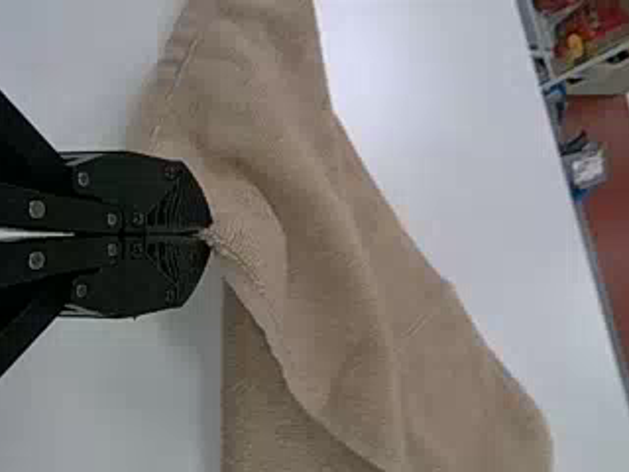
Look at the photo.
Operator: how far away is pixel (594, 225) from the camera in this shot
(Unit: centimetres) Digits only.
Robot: 200.9
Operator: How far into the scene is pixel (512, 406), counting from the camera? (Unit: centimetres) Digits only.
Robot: 36.5
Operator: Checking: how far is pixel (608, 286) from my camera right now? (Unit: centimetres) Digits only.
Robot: 198.0
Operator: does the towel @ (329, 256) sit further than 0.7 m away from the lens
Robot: No
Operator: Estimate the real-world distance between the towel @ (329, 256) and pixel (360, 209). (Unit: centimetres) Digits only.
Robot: 5.6
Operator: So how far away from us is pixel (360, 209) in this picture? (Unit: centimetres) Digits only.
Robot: 32.8
